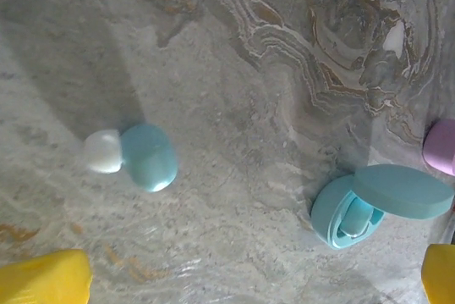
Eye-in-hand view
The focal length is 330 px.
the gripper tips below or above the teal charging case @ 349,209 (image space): below
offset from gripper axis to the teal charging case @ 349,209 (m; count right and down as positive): 0.050, 0.034
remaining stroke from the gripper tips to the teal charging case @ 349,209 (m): 0.071
